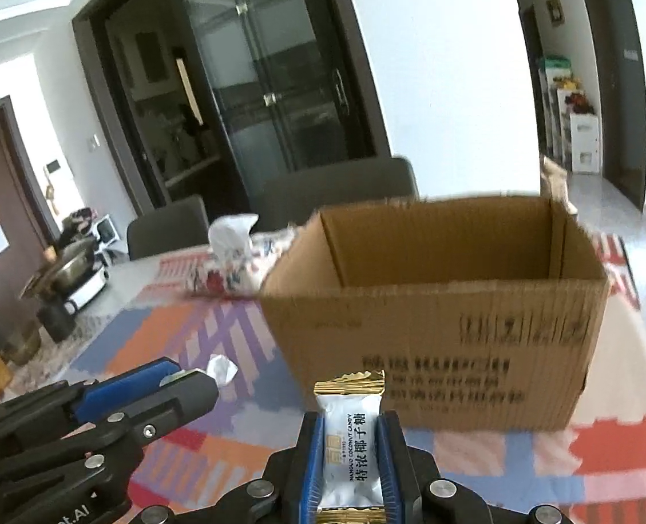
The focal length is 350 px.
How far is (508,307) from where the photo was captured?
0.585 ft

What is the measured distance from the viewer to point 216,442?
1.047 ft

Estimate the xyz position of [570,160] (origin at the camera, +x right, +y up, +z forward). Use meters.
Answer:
(2.375, 1.135, 2.767)

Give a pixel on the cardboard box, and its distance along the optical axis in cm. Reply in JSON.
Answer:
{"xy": [436, 334], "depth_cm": 20.5}

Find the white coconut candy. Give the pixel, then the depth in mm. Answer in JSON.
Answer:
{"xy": [349, 451], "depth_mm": 99}

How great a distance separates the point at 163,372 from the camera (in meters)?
0.152

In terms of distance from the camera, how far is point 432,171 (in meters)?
1.367

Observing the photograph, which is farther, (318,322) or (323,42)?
(323,42)

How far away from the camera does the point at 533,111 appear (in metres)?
1.093

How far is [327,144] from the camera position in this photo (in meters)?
1.573

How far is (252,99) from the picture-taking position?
61.27 inches

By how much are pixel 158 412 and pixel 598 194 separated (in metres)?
3.237

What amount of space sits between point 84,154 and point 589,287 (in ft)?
8.436

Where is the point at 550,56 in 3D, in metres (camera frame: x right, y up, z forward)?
(2.434, 2.503, 2.884)

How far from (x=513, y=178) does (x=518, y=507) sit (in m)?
1.352

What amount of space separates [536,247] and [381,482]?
0.288 metres

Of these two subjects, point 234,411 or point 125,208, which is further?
point 125,208

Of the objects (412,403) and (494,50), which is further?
(494,50)

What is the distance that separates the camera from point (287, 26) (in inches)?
51.89
